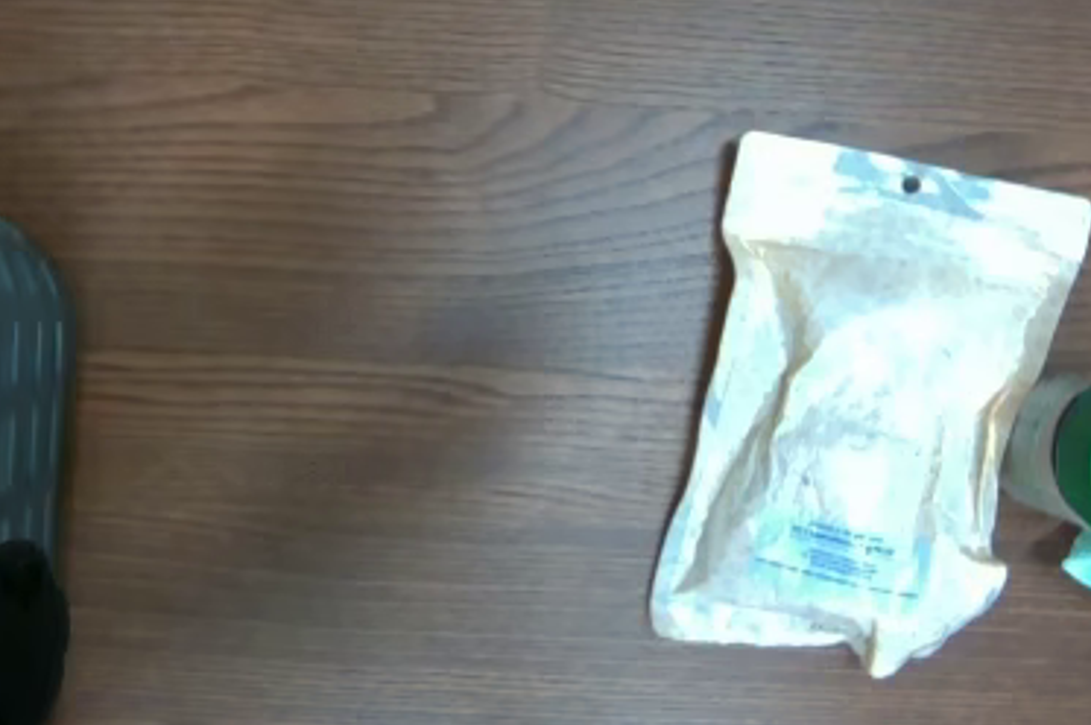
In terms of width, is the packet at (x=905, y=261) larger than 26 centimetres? no
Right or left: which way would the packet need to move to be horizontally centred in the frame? left
